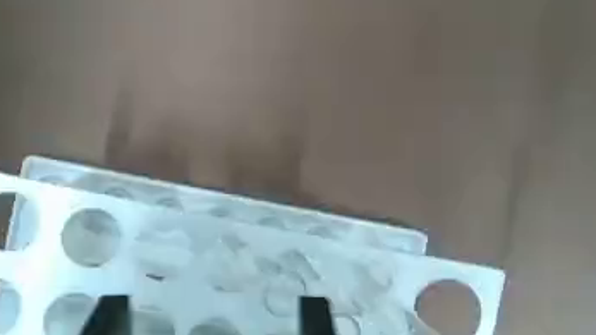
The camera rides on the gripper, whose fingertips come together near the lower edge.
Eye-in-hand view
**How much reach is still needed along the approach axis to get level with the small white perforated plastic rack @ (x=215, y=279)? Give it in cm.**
10.9 cm

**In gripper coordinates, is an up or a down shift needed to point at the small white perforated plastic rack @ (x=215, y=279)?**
down

